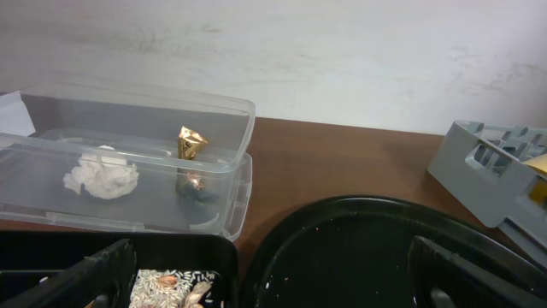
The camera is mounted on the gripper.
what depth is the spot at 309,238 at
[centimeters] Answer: It's 33.2 centimeters away.
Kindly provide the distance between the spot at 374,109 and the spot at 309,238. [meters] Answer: Somewhere around 0.428 meters.
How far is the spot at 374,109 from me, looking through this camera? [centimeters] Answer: About 65.3 centimeters.
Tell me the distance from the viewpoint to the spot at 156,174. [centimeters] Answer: 26.2 centimeters or so.
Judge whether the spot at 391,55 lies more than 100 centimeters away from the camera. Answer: no
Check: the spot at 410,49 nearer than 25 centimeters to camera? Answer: no
